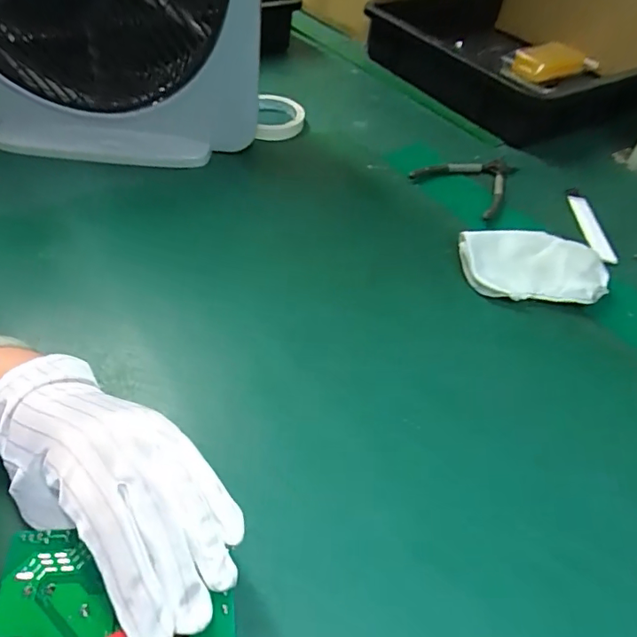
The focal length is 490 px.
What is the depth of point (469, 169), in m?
0.587
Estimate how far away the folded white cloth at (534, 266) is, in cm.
48.0
